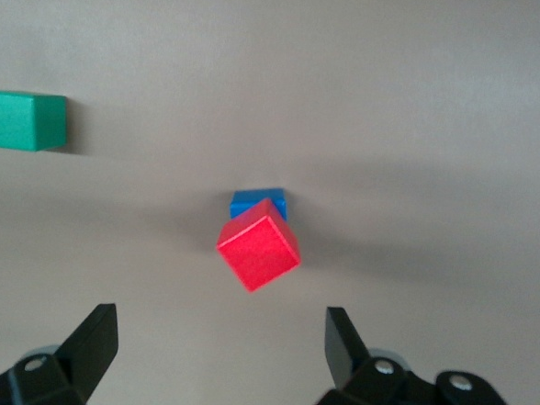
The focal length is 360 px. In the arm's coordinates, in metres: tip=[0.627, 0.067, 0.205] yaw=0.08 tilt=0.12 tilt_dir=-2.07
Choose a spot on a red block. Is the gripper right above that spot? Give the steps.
Red block: pixel (257, 243)
Going straight down, the gripper lands at: (241, 235)
Gap right in the image ≈ 0.011 m
Gap up in the image ≈ -0.007 m
Image right, in the arm's axes = (cos(yaw), sin(yaw)) = (cos(0.08), sin(0.08)) = (0.997, 0.080)
Image up, in the arm's axes = (-sin(yaw), cos(yaw)) = (-0.080, 0.997)
Move = gap right * image right + gap up * image up = 0.011 * (0.997, 0.080) + (-0.007) * (-0.080, 0.997) = (0.012, -0.006) m
Goal = tip + move = (0.627, 0.067) + (0.012, -0.006) = (0.639, 0.061) m
Distance to move = sqrt(0.012^2 + (-0.006)^2) = 0.013 m
Lined up (within 0.02 m)? 0.013 < 0.02, so yes
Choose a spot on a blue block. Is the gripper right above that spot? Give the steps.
Blue block: pixel (244, 198)
Going straight down, the gripper lands at: (241, 235)
Gap right in the image ≈ -0.002 m
Gap up in the image ≈ 0.011 m
Image right, in the arm's axes = (cos(yaw), sin(yaw)) = (cos(0.08), sin(0.08)) = (0.997, 0.080)
Image up, in the arm's axes = (-sin(yaw), cos(yaw)) = (-0.080, 0.997)
Move = gap right * image right + gap up * image up = -0.002 * (0.997, 0.080) + 0.011 * (-0.080, 0.997) = (-0.003, 0.011) m
Goal = tip + move = (0.627, 0.067) + (-0.003, 0.011) = (0.624, 0.078) m
Distance to move = sqrt((-0.003)^2 + 0.011^2) = 0.011 m
Lined up (within 0.02 m)? 0.011 < 0.02, so yes
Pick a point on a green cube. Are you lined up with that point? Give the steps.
Green cube: pixel (20, 120)
Going straight down, the gripper lands at: (241, 235)
Gap right in the image ≈ -0.195 m
Gap up in the image ≈ 0.087 m
Image right, in the arm's axes = (cos(yaw), sin(yaw)) = (cos(0.08), sin(0.08)) = (0.997, 0.080)
Image up, in the arm's axes = (-sin(yaw), cos(yaw)) = (-0.080, 0.997)
Move = gap right * image right + gap up * image up = -0.195 * (0.997, 0.080) + 0.087 * (-0.080, 0.997) = (-0.201, 0.071) m
Goal = tip + move = (0.627, 0.067) + (-0.201, 0.071) = (0.426, 0.138) m
Distance to move = sqrt((-0.201)^2 + 0.071^2) = 0.213 m
Lined up (within 0.02 m)? 0.213 >= 0.02, so no
